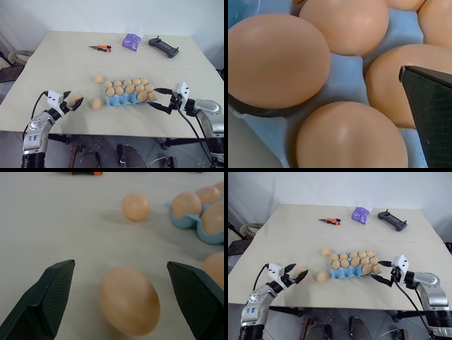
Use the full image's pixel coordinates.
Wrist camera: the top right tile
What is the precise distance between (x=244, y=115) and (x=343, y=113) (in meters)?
0.038

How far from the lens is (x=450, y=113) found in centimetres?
8.3

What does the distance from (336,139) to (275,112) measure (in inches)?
1.15

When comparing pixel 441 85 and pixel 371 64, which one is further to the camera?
pixel 371 64

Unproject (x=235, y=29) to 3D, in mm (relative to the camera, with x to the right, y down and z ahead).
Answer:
(-44, -23, 134)

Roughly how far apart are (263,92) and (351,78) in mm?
40

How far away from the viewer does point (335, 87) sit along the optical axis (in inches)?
5.65

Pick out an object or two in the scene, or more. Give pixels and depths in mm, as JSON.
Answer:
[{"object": "filled cups", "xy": [273, 62], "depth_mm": 126}]

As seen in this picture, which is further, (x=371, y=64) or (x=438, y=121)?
(x=371, y=64)

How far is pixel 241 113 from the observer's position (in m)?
0.137

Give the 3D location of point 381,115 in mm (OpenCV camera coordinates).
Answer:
(15, 11, 131)

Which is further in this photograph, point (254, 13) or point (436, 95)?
point (254, 13)

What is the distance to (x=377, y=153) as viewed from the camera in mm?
122

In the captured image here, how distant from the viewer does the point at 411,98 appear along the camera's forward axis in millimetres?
104

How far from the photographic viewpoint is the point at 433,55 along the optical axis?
152mm

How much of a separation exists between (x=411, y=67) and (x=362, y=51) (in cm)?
5.6

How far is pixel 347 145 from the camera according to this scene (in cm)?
12.2

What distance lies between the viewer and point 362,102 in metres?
0.146
